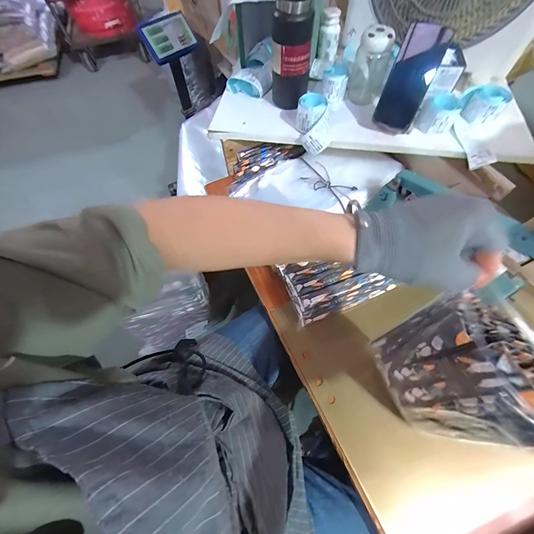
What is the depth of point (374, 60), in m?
0.548
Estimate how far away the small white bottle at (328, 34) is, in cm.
64.9
